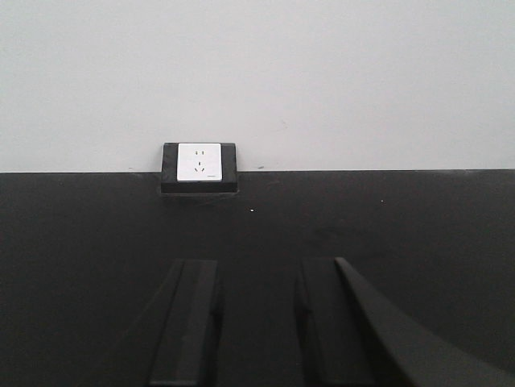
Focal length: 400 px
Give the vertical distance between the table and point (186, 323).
About 34.5 cm
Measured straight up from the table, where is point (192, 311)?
About 34.4 cm
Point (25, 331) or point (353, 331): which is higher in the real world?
Point (353, 331)
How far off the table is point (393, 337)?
About 35.3 cm
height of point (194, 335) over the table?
About 34.6 cm
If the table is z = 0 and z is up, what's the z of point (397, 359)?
About 35.5 cm
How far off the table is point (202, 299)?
About 34.3 cm
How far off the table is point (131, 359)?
About 34.9 cm
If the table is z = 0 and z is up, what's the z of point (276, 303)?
About 0.0 cm
